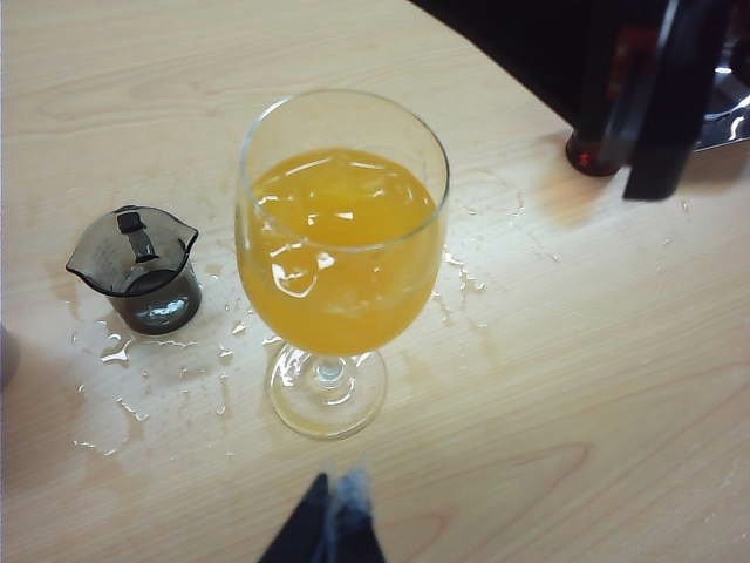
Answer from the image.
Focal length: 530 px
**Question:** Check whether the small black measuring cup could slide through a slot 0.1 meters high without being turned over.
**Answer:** yes

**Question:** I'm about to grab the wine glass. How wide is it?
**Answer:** My estimate is 0.070 meters.

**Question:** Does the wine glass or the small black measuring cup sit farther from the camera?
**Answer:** Looks like the small black measuring cup.

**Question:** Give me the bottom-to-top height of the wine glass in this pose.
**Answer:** It stands 0.196 meters high.

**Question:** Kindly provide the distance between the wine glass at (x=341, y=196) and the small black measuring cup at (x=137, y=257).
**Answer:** Straight line: 0.211 meters.

